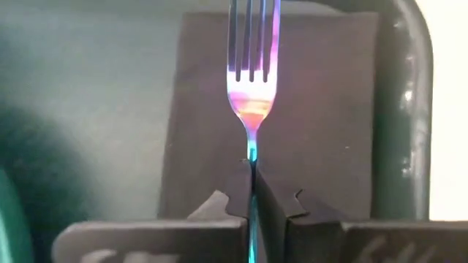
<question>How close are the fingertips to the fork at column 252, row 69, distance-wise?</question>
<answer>4.7 centimeters</answer>
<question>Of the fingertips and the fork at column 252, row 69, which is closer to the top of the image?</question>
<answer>the fork at column 252, row 69</answer>
